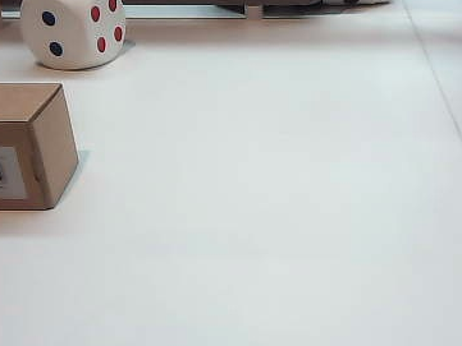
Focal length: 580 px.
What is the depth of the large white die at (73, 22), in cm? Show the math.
Real size ≈ 10.6 cm
Endpoints: (21, 22), (124, 22)
Size in pixels = 124 − 21 = 103 px
Depth = focal length × real size / size in pixels = 580 × 10.6 / 103 = 59.7 cm
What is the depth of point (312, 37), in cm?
69.3
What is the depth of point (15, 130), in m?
0.37
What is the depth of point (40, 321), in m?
0.31
